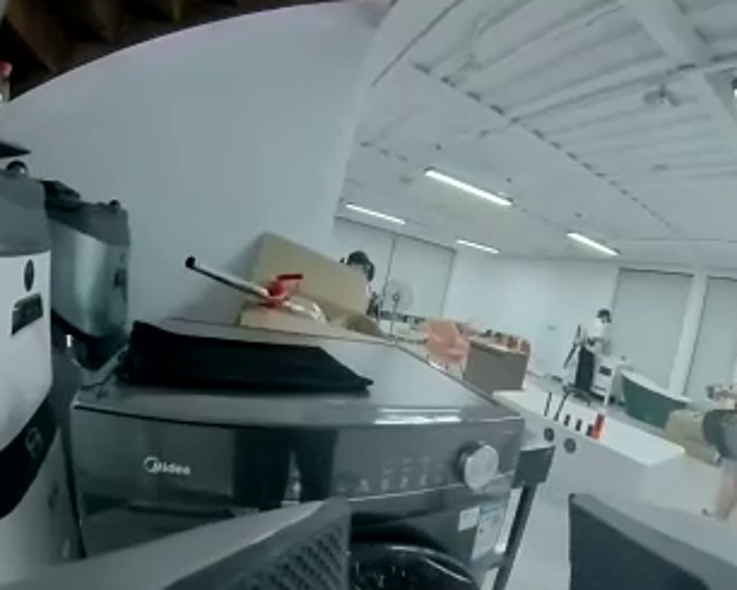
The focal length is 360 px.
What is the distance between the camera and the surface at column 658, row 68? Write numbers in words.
One hundred fifty-four centimetres
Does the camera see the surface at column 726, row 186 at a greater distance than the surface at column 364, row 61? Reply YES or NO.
YES
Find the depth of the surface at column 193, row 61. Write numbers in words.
One hundred fifty-one centimetres
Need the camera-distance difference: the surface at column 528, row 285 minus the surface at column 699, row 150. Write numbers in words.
Three hundred sixty-four centimetres
